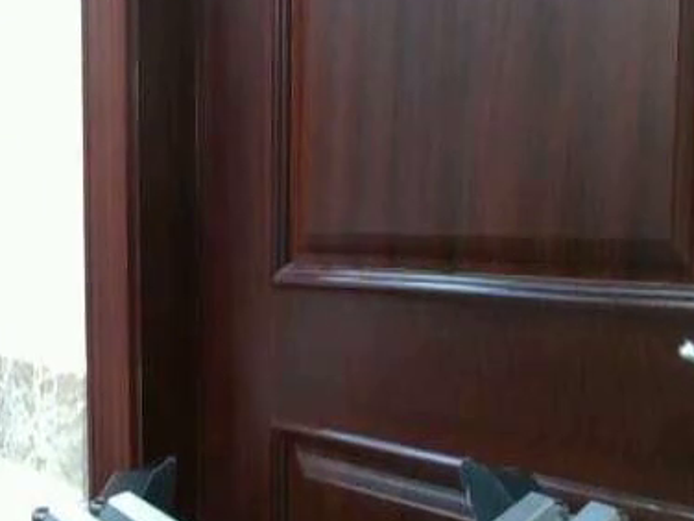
What distance separates the spot at pixel (630, 244) from the camera, in metres? Just the number. -> 0.528
Is the spot at pixel (185, 39) located more distant from the camera compared to the spot at pixel (434, 115)? True or false? -> true
If I'm looking through this camera, how far away is the spot at pixel (115, 10), in metres? Just the number. -> 0.653
Please report the distance between the lens and the spot at pixel (615, 272). Measure in metres. Just the number. -> 0.534
Distance from the spot at pixel (207, 429) to the spot at pixel (615, 272), in metres? Just the number. -> 0.484
